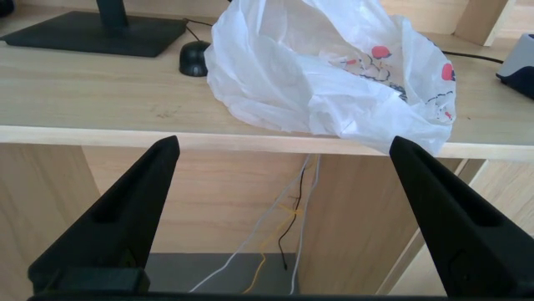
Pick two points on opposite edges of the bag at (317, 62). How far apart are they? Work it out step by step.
Actual size ≈ 28.4 cm
Opposite edges: (212, 41), (454, 91)
Apparent size = sqrt((454 - 212)^2 + (91 - 41)^2) = 247 px
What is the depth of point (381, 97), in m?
0.171
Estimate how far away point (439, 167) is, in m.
0.105
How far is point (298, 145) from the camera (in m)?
0.262
